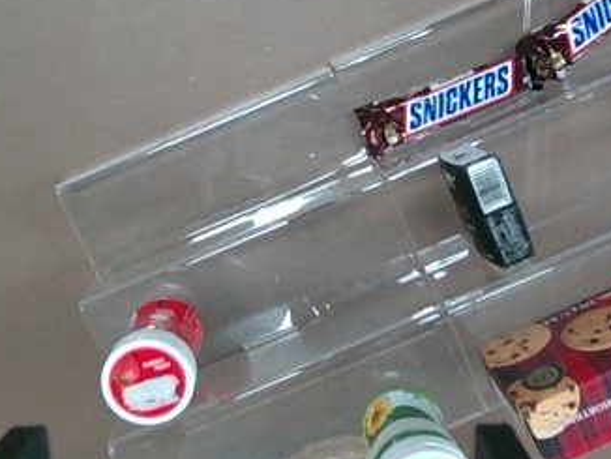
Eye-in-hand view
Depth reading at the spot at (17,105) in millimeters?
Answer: 563
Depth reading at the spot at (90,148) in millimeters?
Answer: 571
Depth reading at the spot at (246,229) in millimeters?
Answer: 584
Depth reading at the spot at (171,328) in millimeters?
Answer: 444
